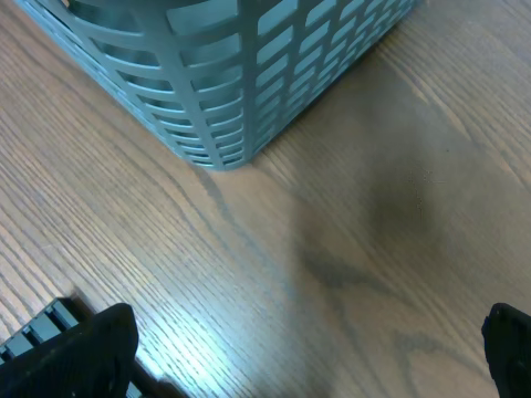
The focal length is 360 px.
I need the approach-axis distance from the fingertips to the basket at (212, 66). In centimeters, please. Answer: Around 9.6 centimeters to go.
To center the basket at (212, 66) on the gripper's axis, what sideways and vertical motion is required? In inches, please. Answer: You'd move 1.6 inches to the left and 2.2 inches up.
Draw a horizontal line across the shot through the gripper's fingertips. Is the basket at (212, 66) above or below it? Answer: The basket at (212, 66) appears above the gripper's fingertips in the shot.
